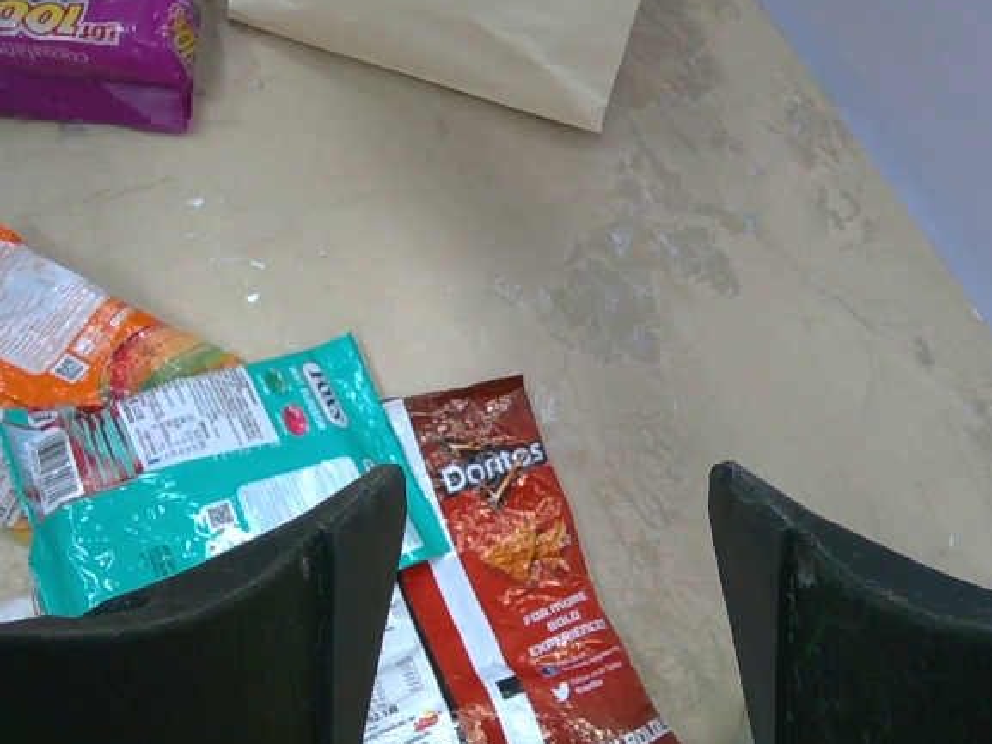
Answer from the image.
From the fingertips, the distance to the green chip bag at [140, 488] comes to 229 millimetres.
